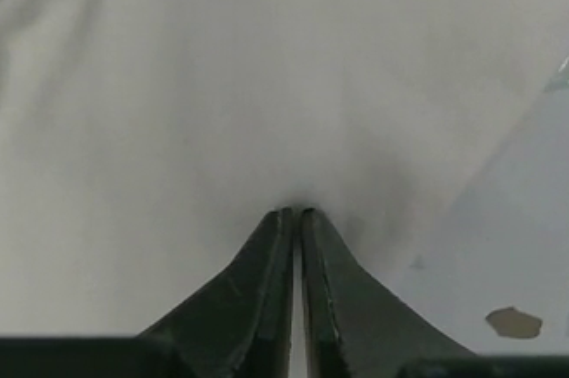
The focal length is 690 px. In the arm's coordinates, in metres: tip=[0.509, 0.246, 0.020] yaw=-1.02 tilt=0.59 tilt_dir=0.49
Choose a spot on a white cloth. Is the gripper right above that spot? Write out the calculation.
White cloth: at (255, 13)
Where the gripper would land: (295, 219)
Gap right in the image: about -0.007 m
Gap up in the image: about 0.046 m
Image right, in the arm's axes = (cos(yaw), sin(yaw)) = (cos(-1.02), sin(-1.02)) = (0.523, -0.852)
Image up, in the arm's axes = (-sin(yaw), cos(yaw)) = (0.852, 0.523)
Move = gap right * image right + gap up * image up = -0.007 * (0.523, -0.852) + 0.046 * (0.852, 0.523) = (0.036, 0.030) m
New position = tip + move = (0.509, 0.246) + (0.036, 0.030) = (0.545, 0.276) m
Distance to move = sqrt(0.036^2 + 0.030^2) = 0.047 m
Lined up (within 0.02 m)? 0.047 >= 0.02, so no
